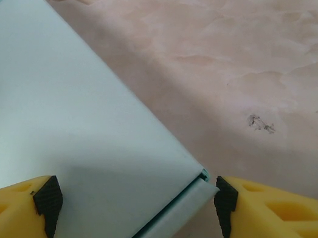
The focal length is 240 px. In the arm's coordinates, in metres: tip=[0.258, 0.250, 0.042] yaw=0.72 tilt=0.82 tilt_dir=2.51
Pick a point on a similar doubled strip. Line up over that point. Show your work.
Similar doubled strip: pixel (182, 208)
Going straight down, the gripper lands at: (137, 188)
Error right in the image ≈ 0.017 m
Error up in the image ≈ -0.007 m
Image right, in the arm's axes = (cos(yaw), sin(yaw)) = (cos(0.72), sin(0.72)) = (0.752, 0.659)
Image up, in the arm's axes = (-sin(yaw), cos(yaw)) = (-0.659, 0.752)
Move = error right × image right + error up × image up = 0.017 × (0.752, 0.659) + (-0.007) × (-0.659, 0.752) = (0.017, 0.006) m
Target = tip + move = (0.258, 0.250) + (0.017, 0.006) = (0.275, 0.256) m
Distance to move = √(0.017² + 0.006²) = 0.018 m
Lined up already (within 0.02 m)? 0.018 < 0.02, so yes
